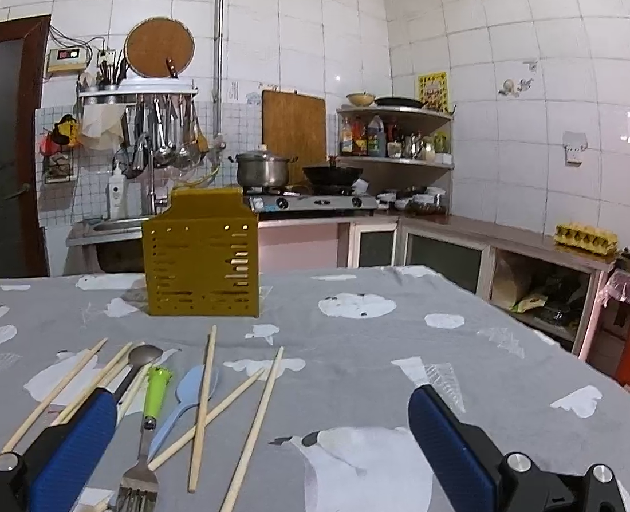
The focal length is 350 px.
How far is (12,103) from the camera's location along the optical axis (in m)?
1.109

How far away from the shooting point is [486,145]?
1.877 metres

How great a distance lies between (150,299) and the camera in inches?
16.91

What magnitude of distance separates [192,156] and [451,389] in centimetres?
163.6

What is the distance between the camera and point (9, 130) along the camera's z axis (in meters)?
1.133

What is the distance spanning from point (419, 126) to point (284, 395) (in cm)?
220.1

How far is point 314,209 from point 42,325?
4.350 ft

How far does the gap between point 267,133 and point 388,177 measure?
0.942 meters

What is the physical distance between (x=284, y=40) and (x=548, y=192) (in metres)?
1.730

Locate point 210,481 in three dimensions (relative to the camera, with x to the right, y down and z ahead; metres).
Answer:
(-0.061, 0.140, 0.179)

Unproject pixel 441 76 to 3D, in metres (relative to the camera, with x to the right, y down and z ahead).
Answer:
(0.876, -1.193, 2.034)

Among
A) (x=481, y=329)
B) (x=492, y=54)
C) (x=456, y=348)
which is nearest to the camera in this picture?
(x=456, y=348)

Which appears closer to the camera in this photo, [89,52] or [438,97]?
[89,52]

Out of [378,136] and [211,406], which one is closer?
[211,406]

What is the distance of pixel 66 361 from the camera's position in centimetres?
29.0

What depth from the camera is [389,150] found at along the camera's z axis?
2129 millimetres

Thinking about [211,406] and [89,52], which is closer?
[211,406]

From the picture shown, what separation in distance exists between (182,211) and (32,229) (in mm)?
1402

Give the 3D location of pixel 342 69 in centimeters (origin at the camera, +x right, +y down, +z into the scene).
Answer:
(22.4, -124.9, 213.7)

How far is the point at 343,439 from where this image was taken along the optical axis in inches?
9.11

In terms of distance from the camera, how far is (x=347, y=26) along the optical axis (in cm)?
209.6

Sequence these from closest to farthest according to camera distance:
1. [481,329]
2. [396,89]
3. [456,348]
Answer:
[456,348] → [481,329] → [396,89]

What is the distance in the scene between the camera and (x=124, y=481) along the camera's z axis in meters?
0.154
